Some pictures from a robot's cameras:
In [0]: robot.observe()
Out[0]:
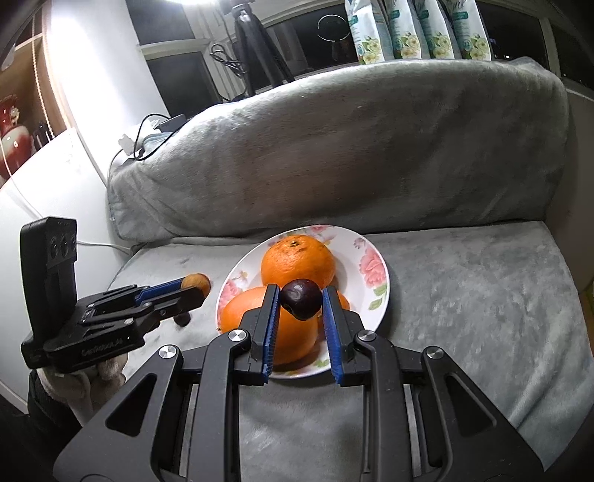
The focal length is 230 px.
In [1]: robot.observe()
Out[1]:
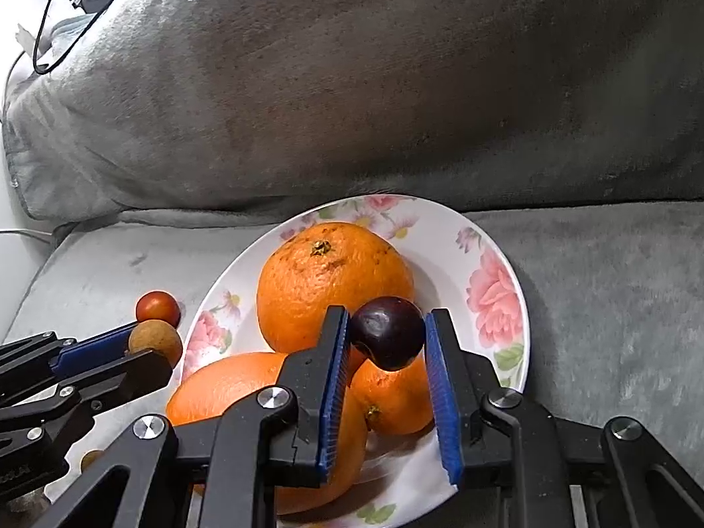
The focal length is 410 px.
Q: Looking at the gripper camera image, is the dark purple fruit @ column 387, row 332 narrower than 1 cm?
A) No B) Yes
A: A
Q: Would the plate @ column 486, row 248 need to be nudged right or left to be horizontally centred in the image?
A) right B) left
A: B
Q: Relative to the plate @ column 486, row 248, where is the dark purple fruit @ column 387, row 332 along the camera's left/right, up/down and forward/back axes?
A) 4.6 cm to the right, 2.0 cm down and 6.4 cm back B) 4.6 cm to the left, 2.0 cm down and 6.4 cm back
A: B
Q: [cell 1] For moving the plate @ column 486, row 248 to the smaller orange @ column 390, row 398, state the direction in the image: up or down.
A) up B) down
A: B
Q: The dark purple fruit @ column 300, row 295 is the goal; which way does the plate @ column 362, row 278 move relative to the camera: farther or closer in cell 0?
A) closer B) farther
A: A
